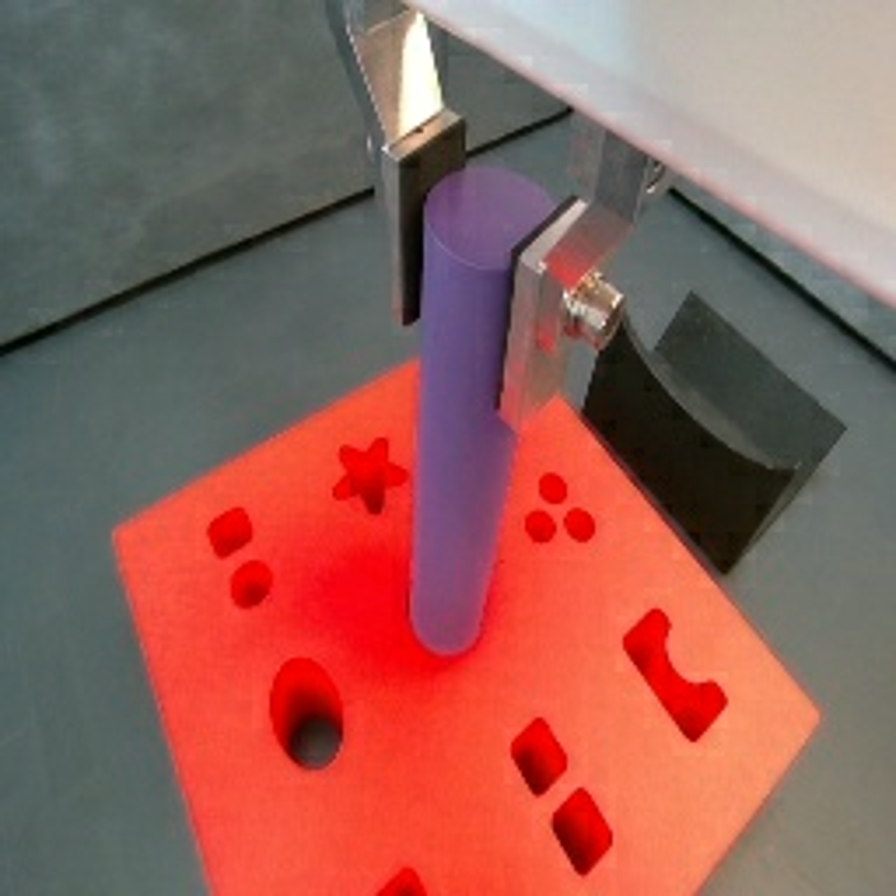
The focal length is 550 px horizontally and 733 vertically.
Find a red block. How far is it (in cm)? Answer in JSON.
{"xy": [614, 722], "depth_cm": 22.5}
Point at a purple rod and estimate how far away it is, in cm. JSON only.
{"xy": [474, 225], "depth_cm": 12.7}
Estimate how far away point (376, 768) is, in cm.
21.1
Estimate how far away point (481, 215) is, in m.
0.129
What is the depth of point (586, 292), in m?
0.110
